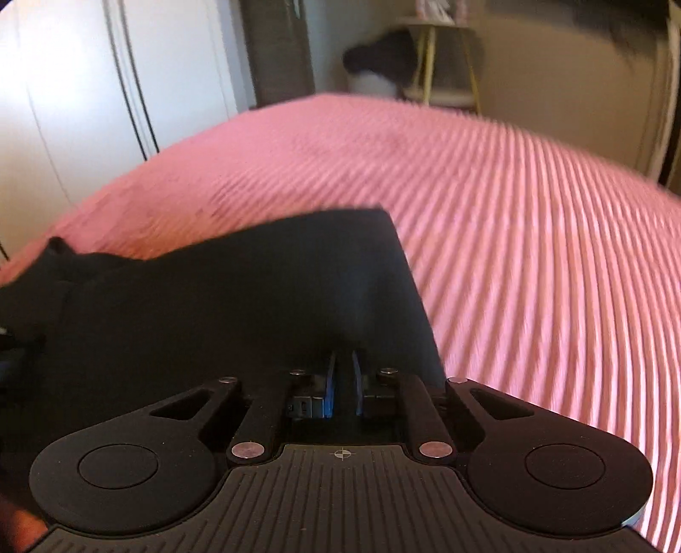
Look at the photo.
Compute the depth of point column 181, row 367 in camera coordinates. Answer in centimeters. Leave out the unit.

14.5

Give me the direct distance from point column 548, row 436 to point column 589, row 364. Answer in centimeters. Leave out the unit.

12.5

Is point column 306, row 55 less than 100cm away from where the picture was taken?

No

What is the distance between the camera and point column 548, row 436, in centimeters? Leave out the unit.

5.6

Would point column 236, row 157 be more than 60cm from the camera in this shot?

No

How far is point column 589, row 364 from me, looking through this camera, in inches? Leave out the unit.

5.5

